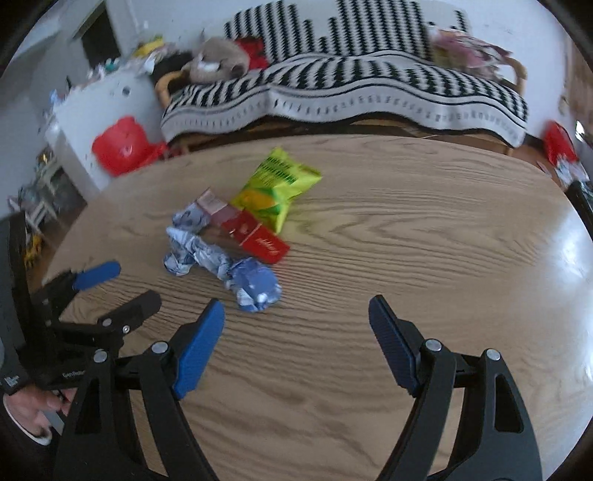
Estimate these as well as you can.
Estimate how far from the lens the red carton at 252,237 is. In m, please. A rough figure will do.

The camera sees the red carton at 252,237 at a depth of 0.17 m.

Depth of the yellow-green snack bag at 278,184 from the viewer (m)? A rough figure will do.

The picture puts the yellow-green snack bag at 278,184 at a depth of 0.21 m.

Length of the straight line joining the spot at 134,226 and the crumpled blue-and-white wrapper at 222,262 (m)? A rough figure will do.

The vector from the spot at 134,226 to the crumpled blue-and-white wrapper at 222,262 has a length of 0.24 m.

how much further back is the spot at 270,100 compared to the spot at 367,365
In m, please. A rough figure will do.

Along the optical axis, the spot at 270,100 is offset behind the spot at 367,365 by 0.56 m.

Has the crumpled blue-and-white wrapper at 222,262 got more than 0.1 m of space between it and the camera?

Yep.

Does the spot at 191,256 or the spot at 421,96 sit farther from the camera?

Given the spot at 191,256 and the spot at 421,96, the farther one from the lens is the spot at 421,96.

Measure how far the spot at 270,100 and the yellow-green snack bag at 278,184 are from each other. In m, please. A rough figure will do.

The spot at 270,100 and the yellow-green snack bag at 278,184 are 0.67 m apart.

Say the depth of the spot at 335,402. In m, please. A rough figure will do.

From the lens, the spot at 335,402 is about 0.13 m away.

